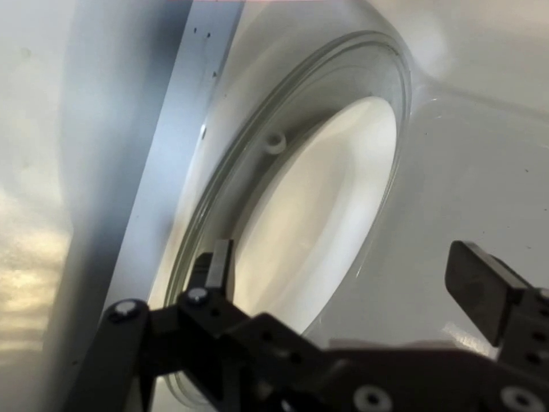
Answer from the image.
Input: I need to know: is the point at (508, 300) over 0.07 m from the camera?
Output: Yes.
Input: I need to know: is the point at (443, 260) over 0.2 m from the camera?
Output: Yes.
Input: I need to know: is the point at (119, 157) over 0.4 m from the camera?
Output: No.
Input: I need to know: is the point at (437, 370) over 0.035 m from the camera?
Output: Yes.
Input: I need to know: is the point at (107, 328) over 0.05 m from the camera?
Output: Yes.
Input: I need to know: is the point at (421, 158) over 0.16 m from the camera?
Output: Yes.
